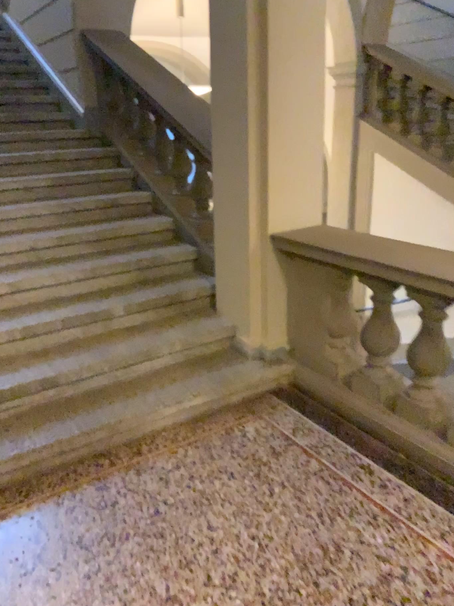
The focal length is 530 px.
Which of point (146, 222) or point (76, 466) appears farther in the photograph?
point (146, 222)

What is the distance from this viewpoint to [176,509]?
83.5 inches

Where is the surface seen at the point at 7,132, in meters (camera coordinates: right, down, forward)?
(-1.87, -1.44, 4.52)

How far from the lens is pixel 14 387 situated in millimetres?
2546

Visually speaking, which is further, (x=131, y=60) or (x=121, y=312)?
(x=131, y=60)

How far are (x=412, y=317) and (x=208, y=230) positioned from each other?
1.64 m

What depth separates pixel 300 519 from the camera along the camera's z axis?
80.6 inches

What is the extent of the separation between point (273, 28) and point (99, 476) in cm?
217

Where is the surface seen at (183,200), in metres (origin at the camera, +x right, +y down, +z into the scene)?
(-0.31, -0.74, 3.86)

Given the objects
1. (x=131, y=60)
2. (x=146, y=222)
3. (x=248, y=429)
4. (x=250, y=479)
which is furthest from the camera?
(x=131, y=60)

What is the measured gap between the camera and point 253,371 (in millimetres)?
2900

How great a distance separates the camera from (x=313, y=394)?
113 inches

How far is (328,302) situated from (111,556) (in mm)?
1521

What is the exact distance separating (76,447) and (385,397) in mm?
1418

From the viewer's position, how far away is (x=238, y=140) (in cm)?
276

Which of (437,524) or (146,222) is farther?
(146,222)

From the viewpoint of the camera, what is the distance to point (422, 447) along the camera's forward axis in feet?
7.48

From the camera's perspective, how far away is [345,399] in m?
2.69

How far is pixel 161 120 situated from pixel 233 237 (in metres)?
1.49

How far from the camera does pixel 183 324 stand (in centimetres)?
315

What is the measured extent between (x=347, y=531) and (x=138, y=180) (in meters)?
3.09

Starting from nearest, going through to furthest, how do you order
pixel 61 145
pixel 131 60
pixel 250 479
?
pixel 250 479
pixel 131 60
pixel 61 145

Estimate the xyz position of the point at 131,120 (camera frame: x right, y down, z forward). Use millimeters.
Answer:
(-809, -1543, 4506)
